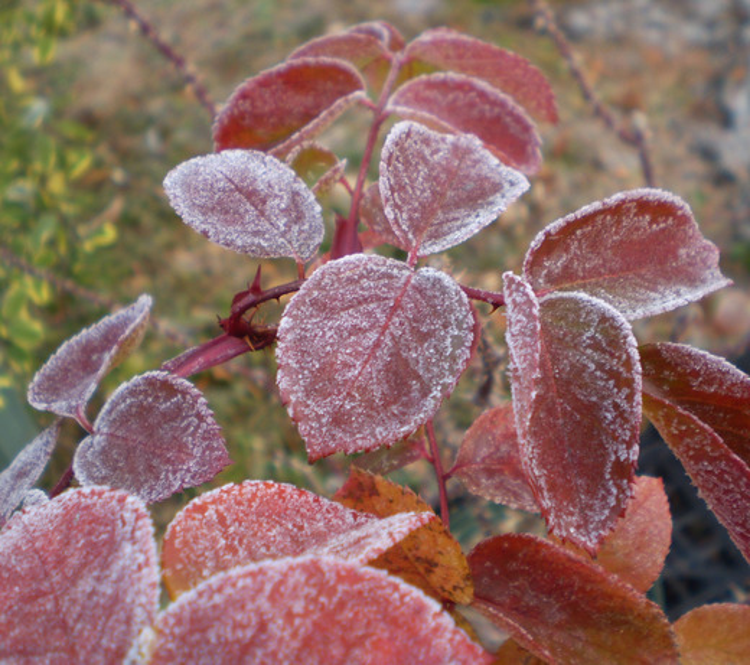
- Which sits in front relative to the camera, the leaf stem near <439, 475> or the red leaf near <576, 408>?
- Pretty sure it's the red leaf.
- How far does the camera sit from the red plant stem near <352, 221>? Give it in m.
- Its depth is about 0.178 meters.
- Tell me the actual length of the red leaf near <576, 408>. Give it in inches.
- Best guess, 1.4 inches.
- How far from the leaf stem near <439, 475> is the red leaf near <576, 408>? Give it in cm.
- About 4.0 centimeters apart.
